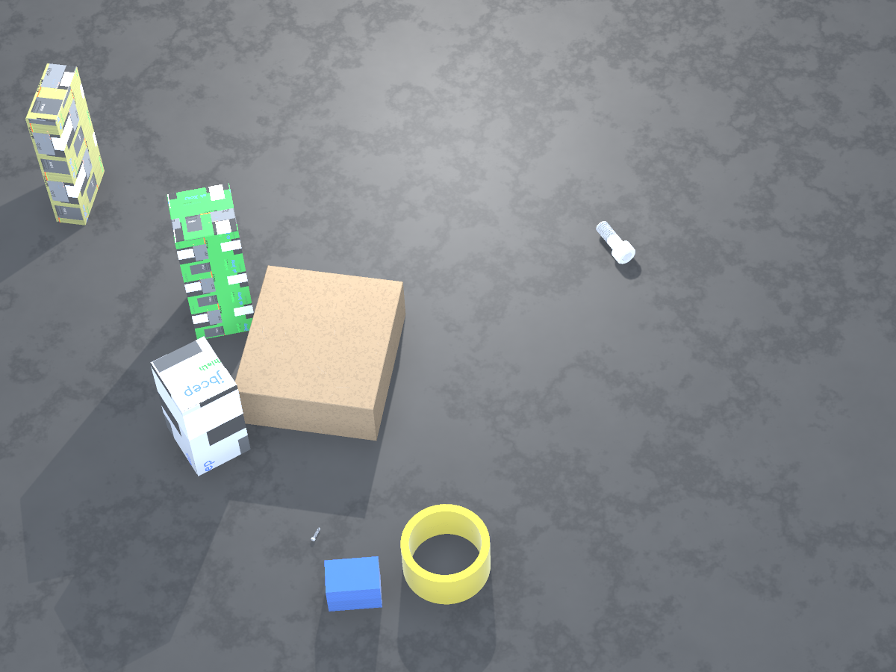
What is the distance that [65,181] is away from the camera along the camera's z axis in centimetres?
234.0

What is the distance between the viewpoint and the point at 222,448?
217.9 centimetres

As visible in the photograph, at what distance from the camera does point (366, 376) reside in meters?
2.19

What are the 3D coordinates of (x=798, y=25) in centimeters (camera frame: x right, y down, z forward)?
(44.9, -39.7, 255.9)

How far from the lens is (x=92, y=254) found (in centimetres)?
237.9

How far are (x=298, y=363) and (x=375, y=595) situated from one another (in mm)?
286

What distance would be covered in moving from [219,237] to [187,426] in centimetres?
21.0

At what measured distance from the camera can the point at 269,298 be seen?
225.3 cm

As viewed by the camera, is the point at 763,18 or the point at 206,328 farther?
the point at 763,18

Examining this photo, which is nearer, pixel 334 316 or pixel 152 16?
pixel 334 316

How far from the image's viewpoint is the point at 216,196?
2185 millimetres

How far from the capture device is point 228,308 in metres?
2.26

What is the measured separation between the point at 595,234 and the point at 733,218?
0.546 feet

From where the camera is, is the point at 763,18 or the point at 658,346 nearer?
the point at 658,346

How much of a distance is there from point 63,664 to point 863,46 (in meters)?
1.25

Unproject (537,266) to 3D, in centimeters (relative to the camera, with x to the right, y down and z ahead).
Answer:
(10.5, -8.1, 234.7)

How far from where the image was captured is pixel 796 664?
6.699 ft
